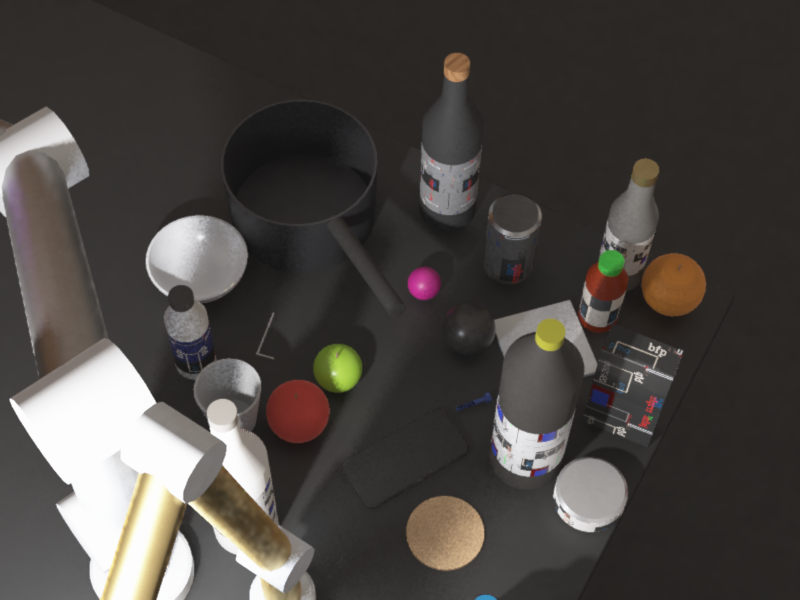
What distance separates the coaster at (x=445, y=533) from the camera?
A) 96 centimetres
B) 170 centimetres
B
What distance separates the ball at (x=424, y=283) from the camera?
A) 120 centimetres
B) 79 centimetres
C) 52 centimetres
D) 183 centimetres
D
What distance separates the bottle at (x=535, y=406) from the camera?
A) 154 centimetres
B) 322 centimetres
C) 74 centimetres
A
